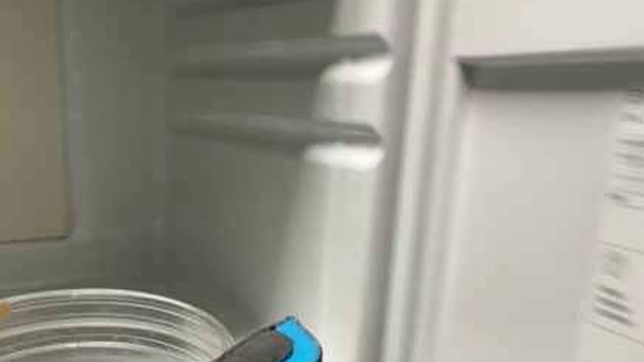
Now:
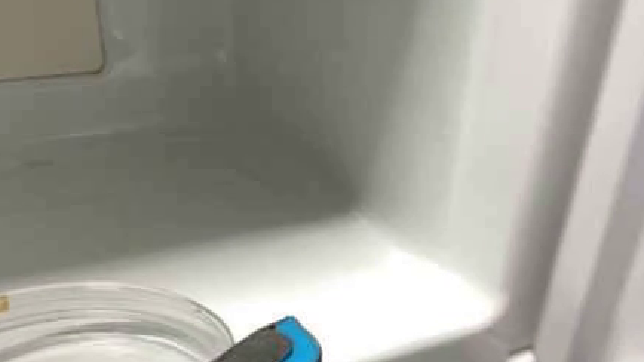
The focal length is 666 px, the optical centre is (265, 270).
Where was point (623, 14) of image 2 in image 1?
[398, 213]
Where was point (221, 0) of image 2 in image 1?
[158, 187]
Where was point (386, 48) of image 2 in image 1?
[276, 225]
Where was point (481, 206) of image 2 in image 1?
[337, 322]
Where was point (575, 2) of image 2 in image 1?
[373, 206]
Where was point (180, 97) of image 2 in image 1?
[125, 254]
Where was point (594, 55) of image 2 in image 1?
[387, 234]
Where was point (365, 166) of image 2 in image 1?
[265, 302]
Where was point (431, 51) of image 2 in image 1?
[302, 228]
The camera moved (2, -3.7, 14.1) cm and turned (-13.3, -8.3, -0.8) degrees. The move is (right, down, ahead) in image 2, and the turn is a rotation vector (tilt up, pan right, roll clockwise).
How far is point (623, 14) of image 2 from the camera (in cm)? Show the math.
Same point in image 1: (398, 213)
Lens distortion: small
Without the rotation = (398, 213) rotated by (13.3, 8.3, 0.8) degrees = (514, 48)
Shift in x = 514 - 623 = -109 px
Pixels from centre = 514 - 265 = 249 px
Depth = (focal length × move right - pixels from centre × move ahead) / shift = (666 × 2 - 249 × 14.1) / (-109) = (1332 - 3510.9) / (-109) = -2178.9 / (-109) = 20.0 cm
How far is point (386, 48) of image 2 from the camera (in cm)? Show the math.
Same point in image 1: (276, 225)
Lens distortion: small
Without the rotation = (276, 225) rotated by (13.3, 8.3, 0.8) degrees = (378, 63)
Shift in y = 63 - 48 = 15 px
Pixels from centre = 63 - 270 = -207 px
Depth = (focal length × move down - pixels from centre × move ahead) / shift = (666 × (-3.7) - (-207) × 14.1) / 15 = (-2464.2 - (-2918.7)) / 15 = 454.5 / 15 = 30.3 cm
